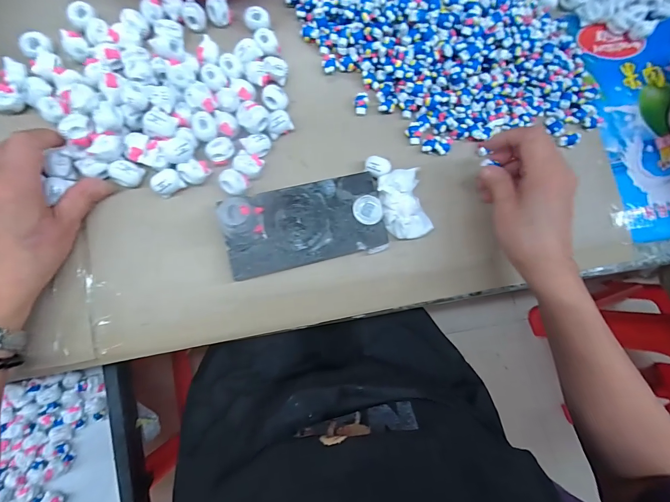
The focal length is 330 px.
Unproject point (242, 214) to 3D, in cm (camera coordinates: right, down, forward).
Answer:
(-7.5, -2.9, 27.0)

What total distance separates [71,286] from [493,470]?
1.173 ft

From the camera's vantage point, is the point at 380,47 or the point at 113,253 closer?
the point at 113,253

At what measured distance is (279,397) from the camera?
1.210 ft

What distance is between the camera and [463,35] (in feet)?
1.14

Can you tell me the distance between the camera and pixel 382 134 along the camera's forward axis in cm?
35.6

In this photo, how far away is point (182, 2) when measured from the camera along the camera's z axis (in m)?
0.33

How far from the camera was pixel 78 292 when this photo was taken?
0.955ft

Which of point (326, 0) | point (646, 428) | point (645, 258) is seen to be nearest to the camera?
point (646, 428)

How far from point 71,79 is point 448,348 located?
52.8 centimetres

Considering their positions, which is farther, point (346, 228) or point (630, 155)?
point (630, 155)

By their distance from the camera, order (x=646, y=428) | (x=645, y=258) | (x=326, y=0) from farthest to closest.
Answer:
(x=645, y=258) > (x=326, y=0) > (x=646, y=428)

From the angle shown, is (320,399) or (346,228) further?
(320,399)

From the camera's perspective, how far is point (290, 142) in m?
0.34

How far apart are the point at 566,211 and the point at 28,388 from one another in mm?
690

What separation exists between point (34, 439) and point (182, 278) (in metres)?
0.40

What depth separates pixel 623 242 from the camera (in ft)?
1.23

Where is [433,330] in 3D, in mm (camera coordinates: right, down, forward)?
(144, 116, 487)

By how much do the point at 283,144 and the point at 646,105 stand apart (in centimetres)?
45.2

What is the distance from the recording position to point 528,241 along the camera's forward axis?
278 millimetres

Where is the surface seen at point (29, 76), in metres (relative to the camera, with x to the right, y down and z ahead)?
(-0.276, -0.158, 0.302)

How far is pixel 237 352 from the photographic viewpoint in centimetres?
43.7

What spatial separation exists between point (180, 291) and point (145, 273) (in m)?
0.03
